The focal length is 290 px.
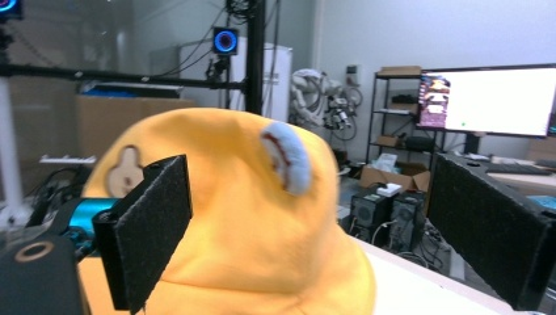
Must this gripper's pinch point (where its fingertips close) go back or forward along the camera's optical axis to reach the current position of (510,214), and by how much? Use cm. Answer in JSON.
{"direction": "back", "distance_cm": 4.6}

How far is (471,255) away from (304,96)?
10.773 ft

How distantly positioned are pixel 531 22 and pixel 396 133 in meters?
1.469

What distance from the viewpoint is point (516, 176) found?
128.6cm

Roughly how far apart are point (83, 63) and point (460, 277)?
2996 millimetres

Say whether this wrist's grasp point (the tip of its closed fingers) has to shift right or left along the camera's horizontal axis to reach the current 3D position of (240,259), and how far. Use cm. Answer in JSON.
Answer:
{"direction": "left", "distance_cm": 2.9}

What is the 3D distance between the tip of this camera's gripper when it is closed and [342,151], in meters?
3.464

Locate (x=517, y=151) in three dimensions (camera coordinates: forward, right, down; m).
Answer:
(2.278, 1.927, -0.043)

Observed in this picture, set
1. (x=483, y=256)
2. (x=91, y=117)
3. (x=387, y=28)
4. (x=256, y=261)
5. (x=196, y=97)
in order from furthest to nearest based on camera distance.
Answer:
1. (x=387, y=28)
2. (x=196, y=97)
3. (x=91, y=117)
4. (x=256, y=261)
5. (x=483, y=256)

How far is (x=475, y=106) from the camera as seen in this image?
154.8cm

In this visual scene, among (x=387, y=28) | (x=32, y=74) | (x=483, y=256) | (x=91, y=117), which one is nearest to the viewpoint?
(x=483, y=256)

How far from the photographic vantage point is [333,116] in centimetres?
316.6

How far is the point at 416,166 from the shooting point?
2.752 meters

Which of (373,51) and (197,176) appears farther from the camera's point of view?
(373,51)

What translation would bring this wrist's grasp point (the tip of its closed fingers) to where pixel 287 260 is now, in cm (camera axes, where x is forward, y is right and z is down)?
(3.7, -0.4, 4.8)

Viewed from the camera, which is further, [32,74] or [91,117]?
[91,117]

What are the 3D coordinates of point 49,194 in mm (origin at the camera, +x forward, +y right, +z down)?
(482, -391, 65)

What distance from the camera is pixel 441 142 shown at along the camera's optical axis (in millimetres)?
2856

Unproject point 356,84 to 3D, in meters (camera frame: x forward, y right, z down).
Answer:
(3.421, 0.935, -0.869)

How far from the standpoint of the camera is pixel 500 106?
1480 mm

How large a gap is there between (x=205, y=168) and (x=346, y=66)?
3.598m

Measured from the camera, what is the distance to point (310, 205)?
0.154 metres

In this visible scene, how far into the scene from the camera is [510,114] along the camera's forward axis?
145.6 centimetres

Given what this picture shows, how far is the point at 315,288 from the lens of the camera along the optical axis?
16.2 cm

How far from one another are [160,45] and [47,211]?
2.478 metres

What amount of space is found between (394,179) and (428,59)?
131.3 centimetres

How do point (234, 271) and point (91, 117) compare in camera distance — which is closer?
point (234, 271)
